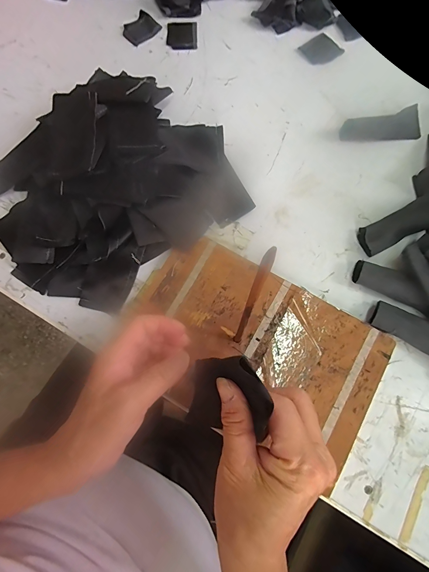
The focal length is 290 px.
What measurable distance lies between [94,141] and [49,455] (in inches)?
12.16

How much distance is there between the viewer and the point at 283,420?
0.18m

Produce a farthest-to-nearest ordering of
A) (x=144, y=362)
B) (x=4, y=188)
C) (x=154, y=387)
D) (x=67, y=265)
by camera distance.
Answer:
(x=4, y=188) > (x=67, y=265) > (x=144, y=362) > (x=154, y=387)

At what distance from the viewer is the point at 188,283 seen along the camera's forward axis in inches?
13.61

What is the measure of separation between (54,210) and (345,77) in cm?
45.6

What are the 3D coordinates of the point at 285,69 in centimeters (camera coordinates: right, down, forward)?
(10.8, -33.1, 45.0)

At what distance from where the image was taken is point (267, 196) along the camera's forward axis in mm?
389

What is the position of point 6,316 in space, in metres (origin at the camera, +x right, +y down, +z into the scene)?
(-0.795, 0.115, 1.125)

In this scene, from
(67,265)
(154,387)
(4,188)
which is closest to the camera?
(154,387)

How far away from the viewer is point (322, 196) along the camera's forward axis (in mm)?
388

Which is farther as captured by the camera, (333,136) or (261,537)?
(333,136)

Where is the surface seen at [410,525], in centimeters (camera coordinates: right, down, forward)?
(19.2, 23.5, 28.9)

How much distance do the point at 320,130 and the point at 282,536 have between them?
457 mm

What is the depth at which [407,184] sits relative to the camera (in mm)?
388

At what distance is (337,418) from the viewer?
1.002 ft

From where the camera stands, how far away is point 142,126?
0.34 metres

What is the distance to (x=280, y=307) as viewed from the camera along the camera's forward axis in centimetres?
33.7

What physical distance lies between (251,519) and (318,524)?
83.4 centimetres

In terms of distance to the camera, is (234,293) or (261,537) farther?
(234,293)

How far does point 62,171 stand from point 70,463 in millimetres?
291

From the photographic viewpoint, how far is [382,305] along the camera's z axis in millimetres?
336

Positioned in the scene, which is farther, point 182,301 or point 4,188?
point 4,188

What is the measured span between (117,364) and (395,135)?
0.45 meters
